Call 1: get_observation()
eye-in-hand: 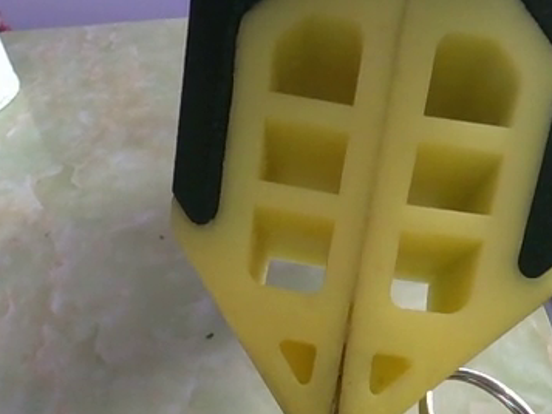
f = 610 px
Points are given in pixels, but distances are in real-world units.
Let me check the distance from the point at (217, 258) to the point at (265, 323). 0.4 inches.
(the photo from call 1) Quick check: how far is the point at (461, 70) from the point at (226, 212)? 1.4 inches.
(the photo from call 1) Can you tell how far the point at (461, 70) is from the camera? 3.1 inches.
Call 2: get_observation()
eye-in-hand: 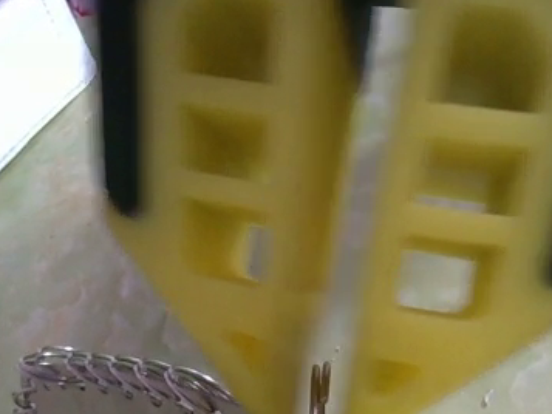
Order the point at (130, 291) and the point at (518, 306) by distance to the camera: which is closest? The point at (518, 306).
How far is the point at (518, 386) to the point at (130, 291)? 7.4 inches.
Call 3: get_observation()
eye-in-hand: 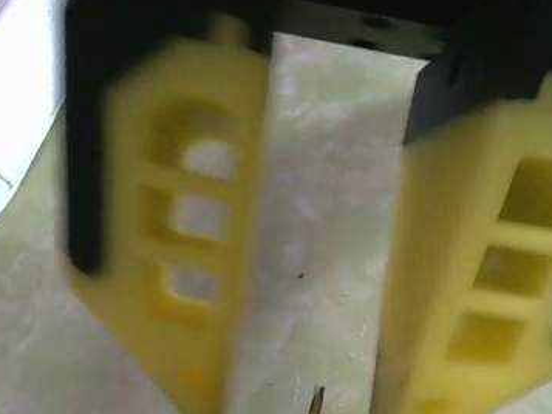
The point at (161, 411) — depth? 12.7 inches.
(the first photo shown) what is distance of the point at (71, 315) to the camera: 12.2 inches.
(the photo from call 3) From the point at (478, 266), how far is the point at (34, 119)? 18.4 inches.
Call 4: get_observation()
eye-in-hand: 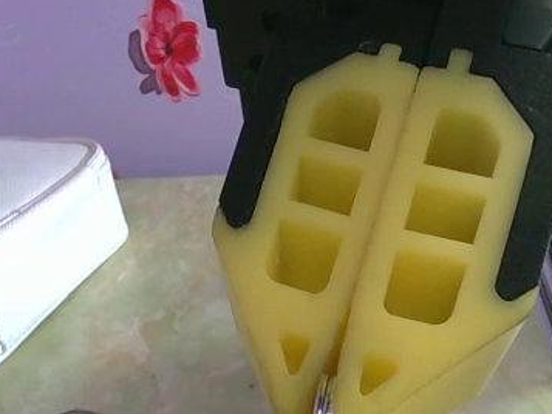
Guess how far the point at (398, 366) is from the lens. 3.5 inches.
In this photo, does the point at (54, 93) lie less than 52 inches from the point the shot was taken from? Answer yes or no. Yes.
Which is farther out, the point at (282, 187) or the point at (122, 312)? The point at (122, 312).
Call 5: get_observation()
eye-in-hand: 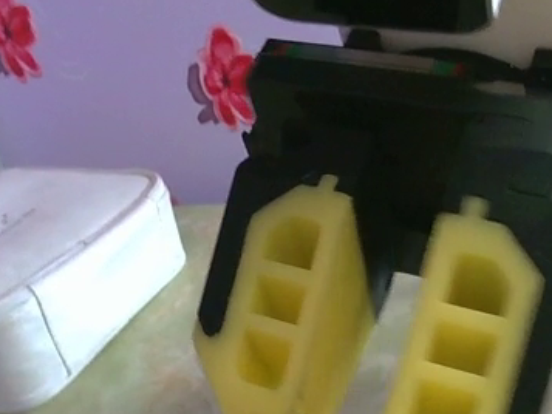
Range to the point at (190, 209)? 29.3 inches.
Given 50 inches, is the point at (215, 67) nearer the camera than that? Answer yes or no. Yes.
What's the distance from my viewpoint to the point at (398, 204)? 5.8 inches.
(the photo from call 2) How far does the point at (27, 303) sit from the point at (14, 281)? 0.9 inches.
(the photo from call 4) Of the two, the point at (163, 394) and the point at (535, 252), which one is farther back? The point at (163, 394).
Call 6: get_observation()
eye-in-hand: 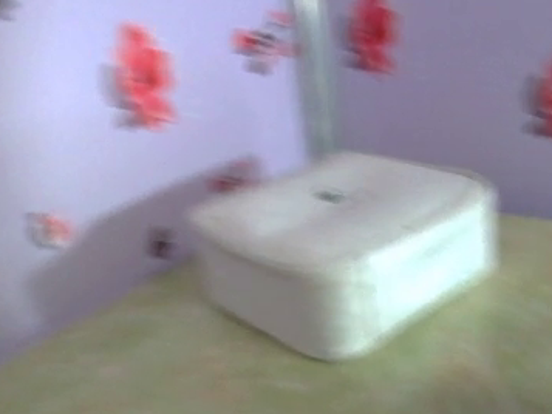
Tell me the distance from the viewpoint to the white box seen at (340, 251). 19.8 inches.
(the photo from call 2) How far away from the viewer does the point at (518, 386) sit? 8.5 inches.
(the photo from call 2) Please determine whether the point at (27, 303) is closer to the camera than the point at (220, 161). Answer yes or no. No.
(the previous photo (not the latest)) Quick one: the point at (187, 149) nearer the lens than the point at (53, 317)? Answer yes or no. No.
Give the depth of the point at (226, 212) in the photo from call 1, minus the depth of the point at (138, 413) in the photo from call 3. -9.8 inches.
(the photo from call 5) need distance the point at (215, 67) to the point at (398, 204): 24.1 inches.
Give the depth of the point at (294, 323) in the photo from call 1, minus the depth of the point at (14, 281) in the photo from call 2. -10.1 inches.
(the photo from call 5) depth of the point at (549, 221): 4.1 inches.
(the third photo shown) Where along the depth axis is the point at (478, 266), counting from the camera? 3.2 inches.
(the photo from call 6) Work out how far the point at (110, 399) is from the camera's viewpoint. 20.2 inches.
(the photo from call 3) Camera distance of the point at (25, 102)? 19.0 inches.
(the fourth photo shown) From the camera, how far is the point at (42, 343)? 18.2 inches.
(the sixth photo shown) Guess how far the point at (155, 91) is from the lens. 29.0 inches.
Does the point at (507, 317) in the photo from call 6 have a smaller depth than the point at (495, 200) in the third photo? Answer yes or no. No.
